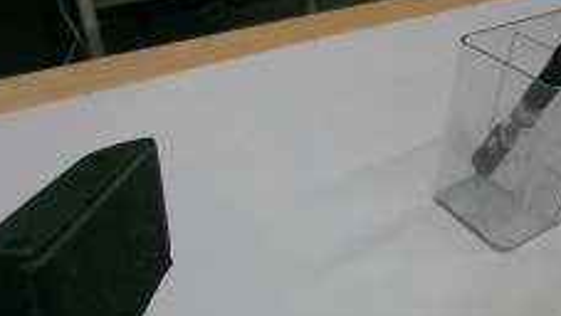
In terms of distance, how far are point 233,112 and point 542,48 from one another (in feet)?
0.724

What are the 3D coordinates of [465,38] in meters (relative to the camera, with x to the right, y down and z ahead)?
(0.092, -0.060, 0.262)

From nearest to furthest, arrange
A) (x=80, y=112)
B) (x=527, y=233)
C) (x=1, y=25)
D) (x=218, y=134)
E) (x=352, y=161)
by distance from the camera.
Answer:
(x=527, y=233), (x=352, y=161), (x=218, y=134), (x=80, y=112), (x=1, y=25)

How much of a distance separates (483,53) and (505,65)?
1.4cm

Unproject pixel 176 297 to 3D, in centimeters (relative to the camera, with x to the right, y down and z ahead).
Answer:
(-5.1, 6.9, 26.9)

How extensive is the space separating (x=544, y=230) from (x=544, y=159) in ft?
0.218

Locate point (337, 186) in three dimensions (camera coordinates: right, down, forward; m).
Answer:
(0.036, 0.018, 0.333)

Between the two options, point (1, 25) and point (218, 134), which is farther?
point (1, 25)

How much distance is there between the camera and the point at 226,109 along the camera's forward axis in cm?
41.3

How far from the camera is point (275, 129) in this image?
38.8 centimetres

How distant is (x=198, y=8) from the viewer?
2447mm

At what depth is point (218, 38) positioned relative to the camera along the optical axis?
22.24 inches

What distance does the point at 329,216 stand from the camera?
31.1 cm

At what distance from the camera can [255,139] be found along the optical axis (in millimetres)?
379

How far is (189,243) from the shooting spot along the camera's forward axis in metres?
0.300

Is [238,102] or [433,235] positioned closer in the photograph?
[433,235]

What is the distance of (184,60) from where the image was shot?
0.521 meters

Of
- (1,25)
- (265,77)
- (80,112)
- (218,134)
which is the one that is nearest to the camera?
(218,134)

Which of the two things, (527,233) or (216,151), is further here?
(216,151)

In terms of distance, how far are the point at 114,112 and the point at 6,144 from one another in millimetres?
73

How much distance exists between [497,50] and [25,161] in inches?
11.76

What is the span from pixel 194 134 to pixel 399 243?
0.169 metres

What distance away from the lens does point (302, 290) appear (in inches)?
10.55
